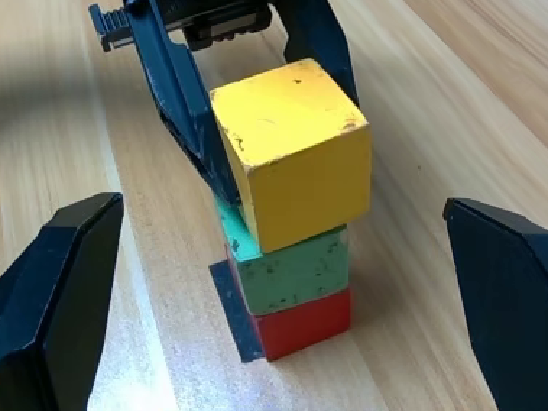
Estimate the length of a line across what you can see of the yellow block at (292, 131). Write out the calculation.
Actual size ≈ 5.7 cm
Opposite edges: (272, 70), (326, 232)
Size in pixels = sqrt((326 - 272)^2 + (232 - 70)^2) = 171 px
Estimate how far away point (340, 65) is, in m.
0.199
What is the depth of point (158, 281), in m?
0.275
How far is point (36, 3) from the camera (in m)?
0.455
